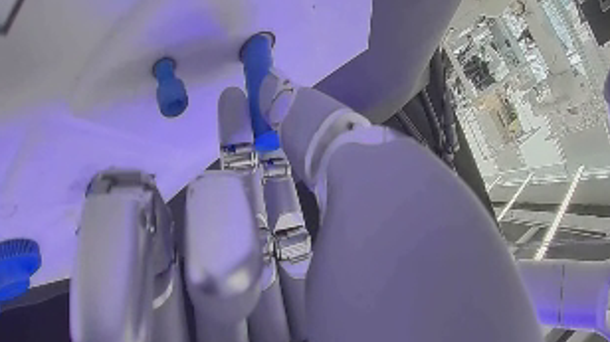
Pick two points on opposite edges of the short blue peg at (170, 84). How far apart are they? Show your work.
True size ≈ 2.4 cm
Edge pixels: (166, 56), (175, 116)
Size in pixels = sqrt((175 - 166)^2 + (116 - 56)^2) = 61 px
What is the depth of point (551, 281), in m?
0.333
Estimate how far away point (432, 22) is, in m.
0.281
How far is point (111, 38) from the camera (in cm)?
7.5
